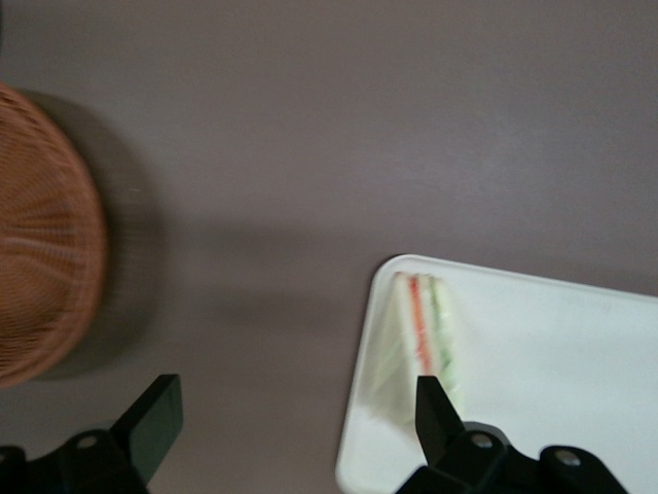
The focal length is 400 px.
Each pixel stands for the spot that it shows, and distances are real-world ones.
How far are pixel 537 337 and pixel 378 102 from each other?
276 millimetres

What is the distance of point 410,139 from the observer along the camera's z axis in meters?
0.38

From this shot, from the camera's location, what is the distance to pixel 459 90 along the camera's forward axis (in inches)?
14.43

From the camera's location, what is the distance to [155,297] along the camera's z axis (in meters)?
0.41

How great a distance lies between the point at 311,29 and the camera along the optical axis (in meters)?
0.36

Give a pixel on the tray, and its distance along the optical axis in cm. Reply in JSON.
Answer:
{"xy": [556, 381], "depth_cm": 40.0}

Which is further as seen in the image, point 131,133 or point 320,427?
point 320,427

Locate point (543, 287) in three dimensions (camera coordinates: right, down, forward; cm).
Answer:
(20.6, 3.4, 38.7)

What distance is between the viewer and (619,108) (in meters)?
0.36

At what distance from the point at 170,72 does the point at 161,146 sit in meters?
0.07

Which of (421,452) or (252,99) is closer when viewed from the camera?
(252,99)

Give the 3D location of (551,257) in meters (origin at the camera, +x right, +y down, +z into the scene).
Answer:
(0.213, 0.005, 0.384)

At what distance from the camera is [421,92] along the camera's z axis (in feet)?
1.21

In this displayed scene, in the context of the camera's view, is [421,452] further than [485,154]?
Yes

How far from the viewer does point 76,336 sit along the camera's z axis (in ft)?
1.18

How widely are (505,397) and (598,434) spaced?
0.339ft

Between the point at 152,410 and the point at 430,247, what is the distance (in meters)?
0.31

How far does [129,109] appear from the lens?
1.256 ft
